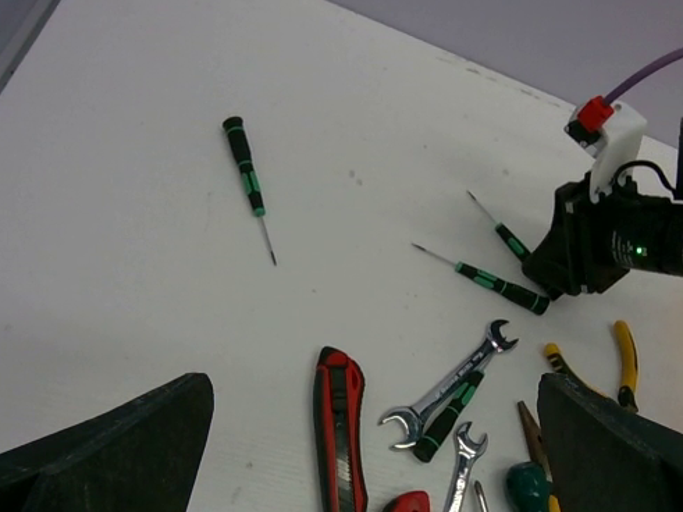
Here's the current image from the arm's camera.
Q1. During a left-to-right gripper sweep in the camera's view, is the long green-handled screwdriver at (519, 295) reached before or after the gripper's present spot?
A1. after

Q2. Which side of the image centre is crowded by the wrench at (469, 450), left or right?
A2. right

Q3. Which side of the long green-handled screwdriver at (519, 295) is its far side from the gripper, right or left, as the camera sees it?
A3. right

